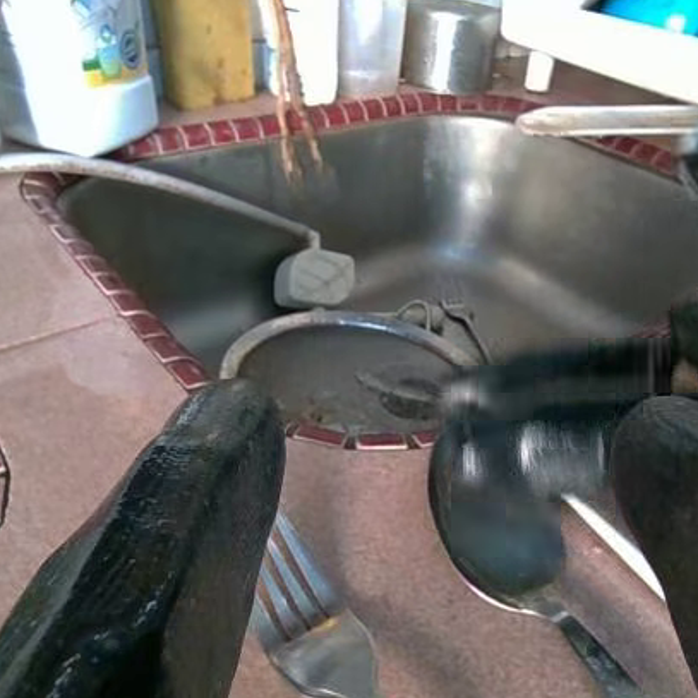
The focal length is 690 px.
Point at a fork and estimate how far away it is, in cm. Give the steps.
Pixel: (314, 640)
Edges: (298, 686), (369, 635)
Size in pixels = √((369 - 298)² + (686 - 635)²) = 87 px
Physical size ≈ 2.1 cm
Distance = focal length × physical size / size in pixels = 690 × 2.1 / 87 = 16.7 cm
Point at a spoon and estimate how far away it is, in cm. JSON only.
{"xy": [496, 523], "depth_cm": 19.7}
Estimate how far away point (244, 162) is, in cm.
49.9
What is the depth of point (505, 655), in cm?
17.6
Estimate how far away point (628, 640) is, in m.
0.182
